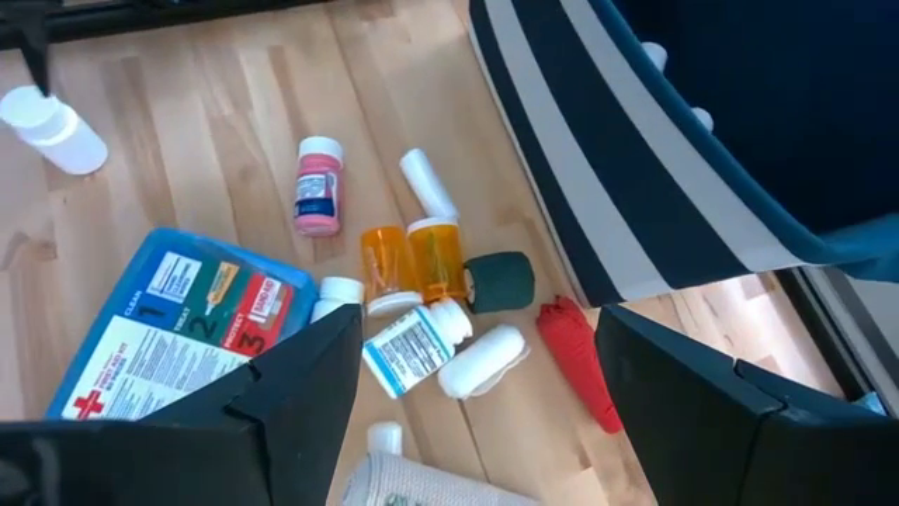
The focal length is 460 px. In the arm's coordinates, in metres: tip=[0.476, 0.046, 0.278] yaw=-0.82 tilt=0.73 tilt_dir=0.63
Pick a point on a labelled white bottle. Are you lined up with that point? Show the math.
Labelled white bottle: at (415, 345)
Going straight down, the gripper lands at: (425, 399)
Error right in the picture ≈ -0.011 m
Error up in the picture ≈ 0.039 m
Picture right, in the arm's axes = (cos(yaw), sin(yaw)) = (cos(-0.82), sin(-0.82)) = (0.682, -0.731)
Picture up, in the arm's axes = (-sin(yaw), cos(yaw)) = (0.731, 0.682)
Move = error right * picture right + error up * picture up = -0.011 * (0.682, -0.731) + 0.039 * (0.731, 0.682) = (0.021, 0.035) m
Target = tip + move = (0.476, 0.046) + (0.021, 0.035) = (0.497, 0.081) m
Length of the move = sqrt(0.021^2 + 0.035^2) = 0.041 m
Lined up (within 0.02 m)? 0.041 >= 0.02, so no
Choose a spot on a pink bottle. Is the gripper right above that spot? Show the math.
Pink bottle: at (319, 184)
Going straight down, the gripper lands at: (425, 399)
Error right in the picture ≈ -0.096 m
Error up in the picture ≈ 0.169 m
Picture right, in the arm's axes = (cos(yaw), sin(yaw)) = (cos(-0.82), sin(-0.82)) = (0.682, -0.731)
Picture up, in the arm's axes = (-sin(yaw), cos(yaw)) = (0.731, 0.682)
Move = error right * picture right + error up * picture up = -0.096 * (0.682, -0.731) + 0.169 * (0.731, 0.682) = (0.058, 0.185) m
Target = tip + move = (0.476, 0.046) + (0.058, 0.185) = (0.534, 0.231) m
Length of the move = sqrt(0.058^2 + 0.185^2) = 0.194 m
Lined up (within 0.02 m)? 0.194 >= 0.02, so no
